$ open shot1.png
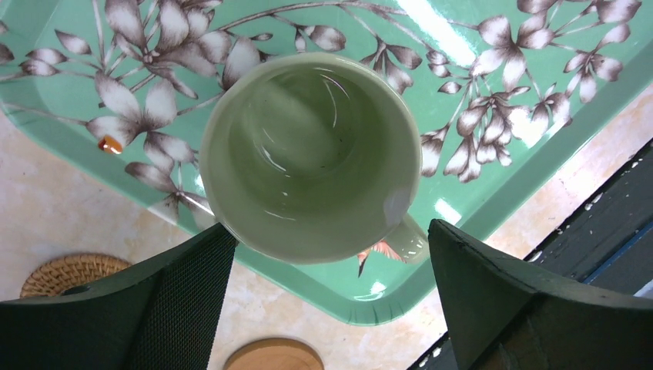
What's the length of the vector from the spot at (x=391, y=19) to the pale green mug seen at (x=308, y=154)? 0.094 m
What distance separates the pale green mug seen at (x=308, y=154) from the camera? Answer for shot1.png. 0.187 m
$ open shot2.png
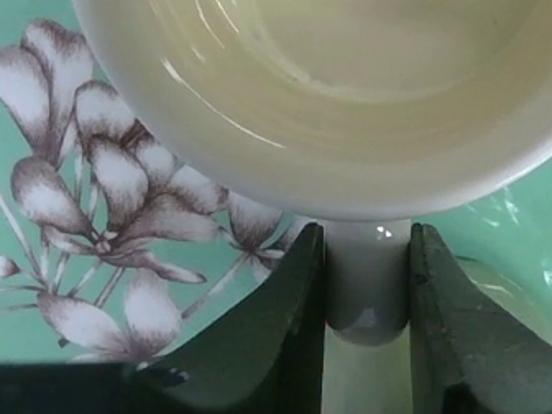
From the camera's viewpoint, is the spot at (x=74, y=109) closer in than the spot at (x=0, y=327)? Yep
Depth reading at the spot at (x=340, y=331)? 0.128 m
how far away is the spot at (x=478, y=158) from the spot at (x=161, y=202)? 0.127 m
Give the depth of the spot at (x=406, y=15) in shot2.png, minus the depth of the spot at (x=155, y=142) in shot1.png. -0.080 m
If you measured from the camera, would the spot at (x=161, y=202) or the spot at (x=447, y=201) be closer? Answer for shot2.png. The spot at (x=447, y=201)
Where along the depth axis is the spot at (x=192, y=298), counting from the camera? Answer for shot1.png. 0.102 m
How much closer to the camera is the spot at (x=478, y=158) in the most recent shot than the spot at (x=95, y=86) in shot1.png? 0.078 m
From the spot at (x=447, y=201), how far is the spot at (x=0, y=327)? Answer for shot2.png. 0.181 m
